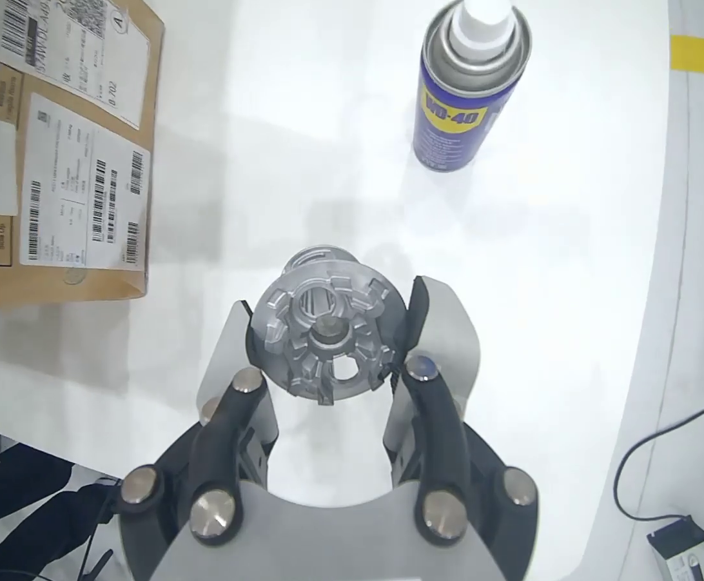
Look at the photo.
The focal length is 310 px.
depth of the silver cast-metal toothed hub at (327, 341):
10.4 cm
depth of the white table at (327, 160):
23.3 cm
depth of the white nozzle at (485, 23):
10.4 cm
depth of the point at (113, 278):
23.2 cm
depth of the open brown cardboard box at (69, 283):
19.8 cm
